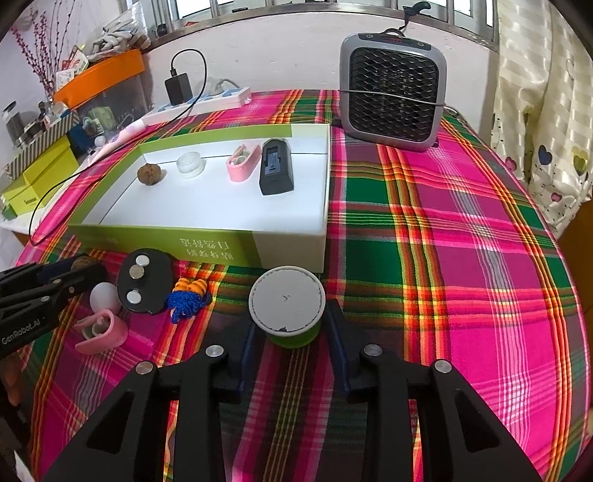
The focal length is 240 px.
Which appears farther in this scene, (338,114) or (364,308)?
(338,114)

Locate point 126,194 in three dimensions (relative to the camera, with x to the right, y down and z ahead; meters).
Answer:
(-0.200, -0.057, 0.225)

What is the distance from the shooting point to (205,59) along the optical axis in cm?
43.9

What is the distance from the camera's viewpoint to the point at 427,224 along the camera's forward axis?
164mm

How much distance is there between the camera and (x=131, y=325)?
124mm

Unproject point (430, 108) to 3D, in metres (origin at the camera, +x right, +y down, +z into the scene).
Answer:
(0.139, -0.137, 0.188)

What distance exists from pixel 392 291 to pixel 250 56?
582mm

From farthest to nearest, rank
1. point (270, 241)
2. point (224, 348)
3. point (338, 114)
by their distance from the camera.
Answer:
1. point (338, 114)
2. point (270, 241)
3. point (224, 348)

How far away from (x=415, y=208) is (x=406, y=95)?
0.12 meters

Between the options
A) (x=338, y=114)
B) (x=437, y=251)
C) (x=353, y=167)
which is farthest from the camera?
(x=338, y=114)

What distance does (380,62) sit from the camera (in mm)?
174

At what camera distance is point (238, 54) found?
430 mm

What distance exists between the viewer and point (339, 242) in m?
0.16

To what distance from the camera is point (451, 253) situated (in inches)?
5.76

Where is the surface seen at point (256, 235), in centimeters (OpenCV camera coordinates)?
(-2.1, -0.3, 12.3)

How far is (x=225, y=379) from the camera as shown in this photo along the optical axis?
0.07 meters

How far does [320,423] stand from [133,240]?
0.549 ft

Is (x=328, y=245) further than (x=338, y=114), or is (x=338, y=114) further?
(x=338, y=114)

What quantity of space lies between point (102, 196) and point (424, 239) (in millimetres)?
314

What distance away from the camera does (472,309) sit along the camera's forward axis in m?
0.12

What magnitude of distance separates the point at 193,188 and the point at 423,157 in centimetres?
25.0

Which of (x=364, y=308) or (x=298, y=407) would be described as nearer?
(x=298, y=407)

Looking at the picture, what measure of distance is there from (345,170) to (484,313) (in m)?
0.17
